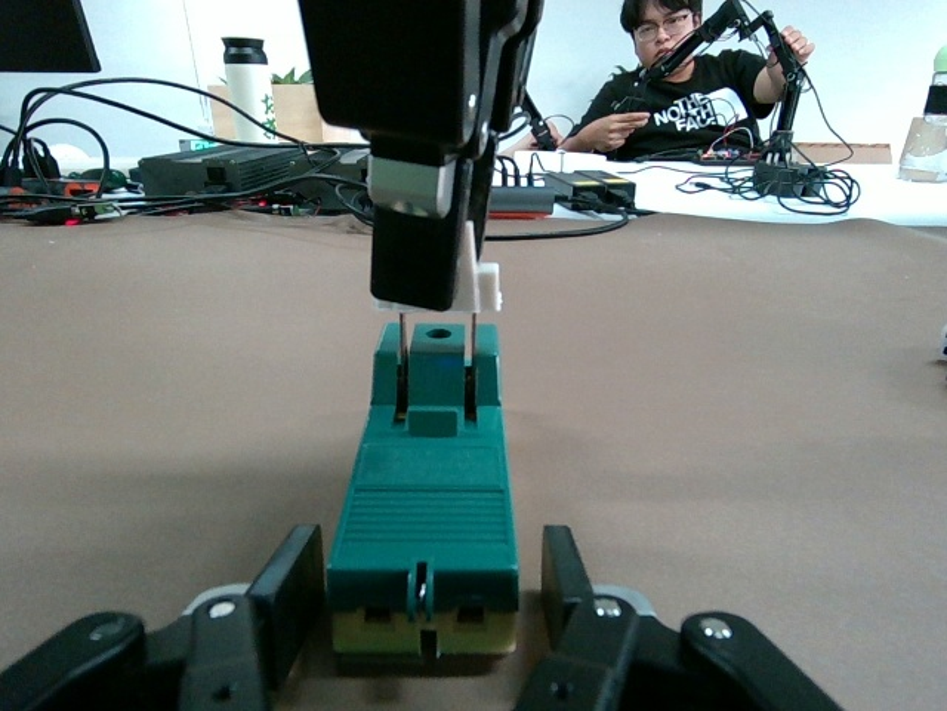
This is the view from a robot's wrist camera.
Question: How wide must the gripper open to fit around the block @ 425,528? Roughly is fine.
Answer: ~4 centimetres.

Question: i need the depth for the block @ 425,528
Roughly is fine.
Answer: ~14 centimetres.

